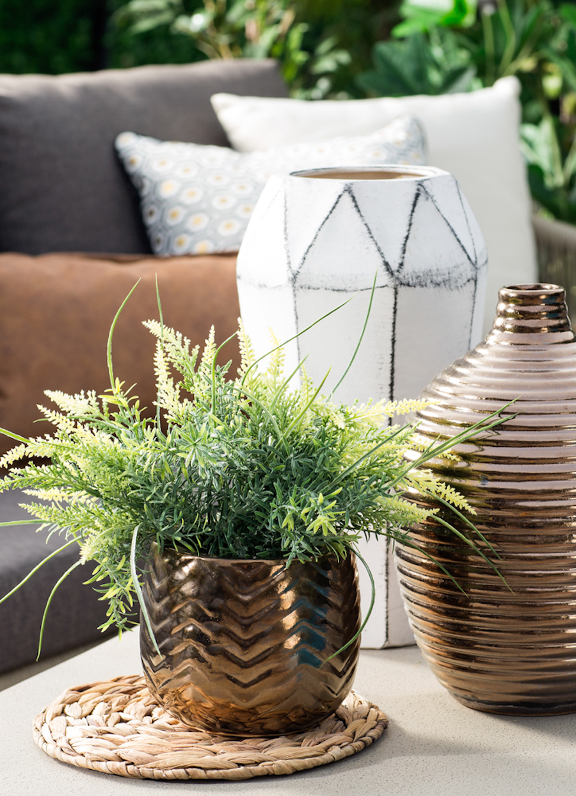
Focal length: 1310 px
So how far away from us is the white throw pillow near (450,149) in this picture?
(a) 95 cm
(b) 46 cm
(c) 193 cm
c
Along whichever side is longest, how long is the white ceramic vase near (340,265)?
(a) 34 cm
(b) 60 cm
a
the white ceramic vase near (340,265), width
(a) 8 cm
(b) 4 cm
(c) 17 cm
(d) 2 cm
c
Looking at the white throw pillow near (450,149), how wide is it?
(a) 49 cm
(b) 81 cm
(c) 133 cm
a
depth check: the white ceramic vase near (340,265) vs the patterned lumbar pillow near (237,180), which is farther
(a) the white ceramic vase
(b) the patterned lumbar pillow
b
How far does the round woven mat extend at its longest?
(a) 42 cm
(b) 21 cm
b
